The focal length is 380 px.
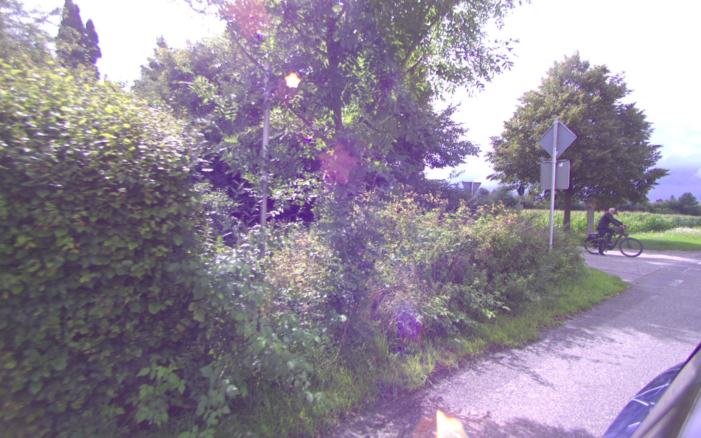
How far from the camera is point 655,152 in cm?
1849

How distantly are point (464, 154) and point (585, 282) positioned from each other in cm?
590

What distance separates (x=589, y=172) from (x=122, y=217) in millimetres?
21804

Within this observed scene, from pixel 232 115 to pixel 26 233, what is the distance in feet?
8.21

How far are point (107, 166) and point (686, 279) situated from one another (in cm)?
1186

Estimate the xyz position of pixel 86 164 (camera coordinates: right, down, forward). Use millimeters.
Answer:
(-1554, -308, 2167)

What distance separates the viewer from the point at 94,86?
275 cm

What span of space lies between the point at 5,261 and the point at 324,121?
2445 mm

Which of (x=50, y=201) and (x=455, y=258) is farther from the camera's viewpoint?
(x=455, y=258)

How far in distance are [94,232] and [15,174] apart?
48 cm

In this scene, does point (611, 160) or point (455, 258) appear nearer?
point (455, 258)

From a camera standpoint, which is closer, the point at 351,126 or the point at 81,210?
the point at 81,210

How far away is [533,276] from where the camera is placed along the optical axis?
6.87m

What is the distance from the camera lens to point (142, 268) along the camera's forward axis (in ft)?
30.7

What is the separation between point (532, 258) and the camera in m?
7.13

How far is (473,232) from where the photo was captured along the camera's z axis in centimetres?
531

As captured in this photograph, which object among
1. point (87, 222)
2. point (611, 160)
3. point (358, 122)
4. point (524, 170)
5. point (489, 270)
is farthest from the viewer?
point (524, 170)

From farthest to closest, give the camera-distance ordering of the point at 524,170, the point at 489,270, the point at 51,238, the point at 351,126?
the point at 524,170
the point at 489,270
the point at 351,126
the point at 51,238

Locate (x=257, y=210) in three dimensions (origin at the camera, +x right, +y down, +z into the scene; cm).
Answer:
(-72, -6, 287)

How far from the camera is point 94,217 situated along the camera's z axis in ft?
7.29

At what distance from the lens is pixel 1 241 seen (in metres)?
1.98

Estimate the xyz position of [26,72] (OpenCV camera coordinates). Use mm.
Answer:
(-2131, -927, 2408)

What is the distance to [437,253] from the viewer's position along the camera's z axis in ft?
16.5
